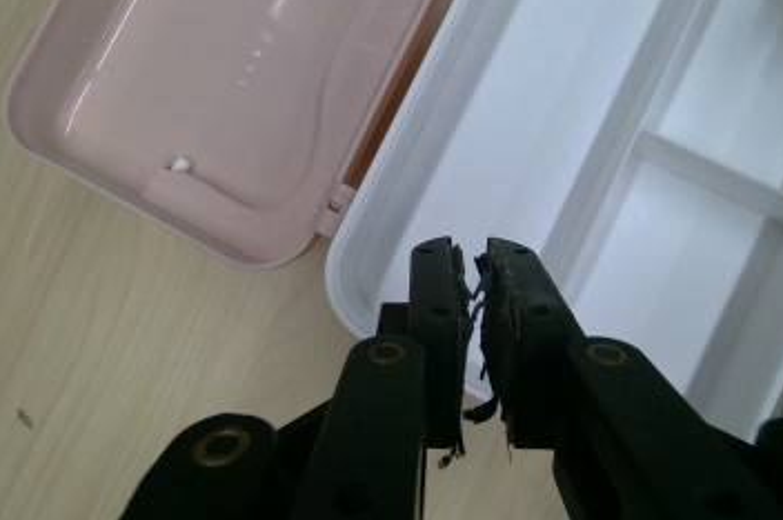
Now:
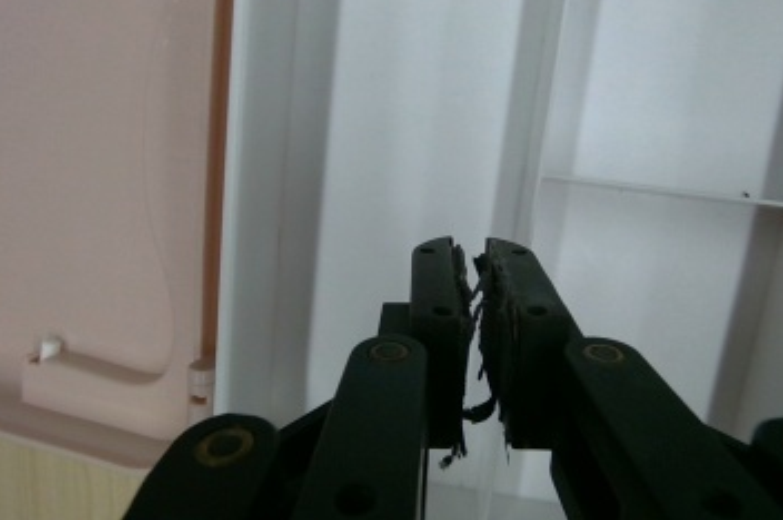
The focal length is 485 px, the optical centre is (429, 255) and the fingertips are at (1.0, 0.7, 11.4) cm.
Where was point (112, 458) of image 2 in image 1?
[226, 251]
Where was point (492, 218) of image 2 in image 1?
[581, 168]
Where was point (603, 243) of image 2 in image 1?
[658, 205]
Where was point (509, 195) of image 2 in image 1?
[599, 155]
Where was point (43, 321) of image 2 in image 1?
[178, 142]
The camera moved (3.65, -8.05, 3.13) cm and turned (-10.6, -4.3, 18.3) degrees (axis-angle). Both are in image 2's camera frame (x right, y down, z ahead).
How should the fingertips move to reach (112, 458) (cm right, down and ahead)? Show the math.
Same point in image 1: (226, 251)
Lens distortion: small
Corrected for the turn = (226, 251) rotated by (10.6, 4.3, -18.3) degrees = (261, 221)
Shift in y = 221 - 458 = -237 px
Pixels from centre = 221 - 255 = -34 px
Depth = (focal length * move down - pixels from centre * move ahead) / shift = (485 * (-8.05) - (-34) * 3.13) / (-237) = (-3904.25 - (-106.42)) / (-237) = -3797.83 / (-237) = 16.0 cm
Right of the camera ≈ -10.6 cm
Down from the camera ≈ 6.8 cm
Offset = (right, down, depth) - fingertips = (-10.6, 6.8, 16.0) - (1.0, 0.7, 11.4) = (-11.6, 6.1, 4.6) cm
Would the fingertips close on that exact spot? no
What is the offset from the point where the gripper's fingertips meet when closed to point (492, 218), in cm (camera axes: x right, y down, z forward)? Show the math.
Same point in image 1: (581, 168)
Lens distortion: small
Corrected for the turn = (581, 168) rotated by (10.6, 4.3, -18.3) degrees = (579, 14)
Shift in y = 14 - 218 = -204 px
Pixels from centre = 14 - 255 = -241 px
Depth = (focal length * move down - pixels from centre * move ahead) / shift = (485 * (-8.05) - (-241) * 3.13) / (-204) = (-3904.25 - (-754.33)) / (-204) = -3149.92 / (-204) = 15.4 cm
Right of the camera = (x - centre x) * depth / focal length = (492 - 429) * 15.4 / 485 = 2.0 cm
Down from the camera = (y - centre y) * depth / focal length = (218 - 255) * 15.4 / 485 = -1.2 cm
Offset = (right, down, depth) - fingertips = (2.0, -1.2, 15.4) - (1.0, 0.7, 11.4) = (1.0, -1.9, 4.0) cm
Would the fingertips close on that exact spot? no
